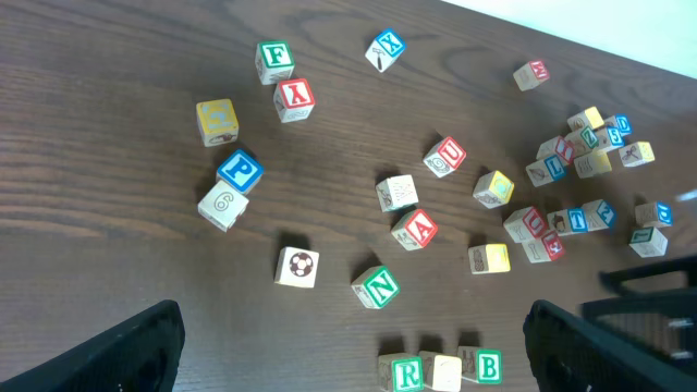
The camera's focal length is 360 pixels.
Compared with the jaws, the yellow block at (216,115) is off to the left.
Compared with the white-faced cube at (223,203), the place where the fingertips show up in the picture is lower.
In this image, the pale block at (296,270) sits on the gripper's left.
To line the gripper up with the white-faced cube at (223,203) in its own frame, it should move 10.6 centimeters to the left and 6.2 centimeters down.
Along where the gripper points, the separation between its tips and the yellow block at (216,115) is 24.0 centimeters.
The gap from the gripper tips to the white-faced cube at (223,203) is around 22.7 centimeters.
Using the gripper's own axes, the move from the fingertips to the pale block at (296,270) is 4.6 centimeters to the left, 11.7 centimeters down and 17.2 centimeters forward.
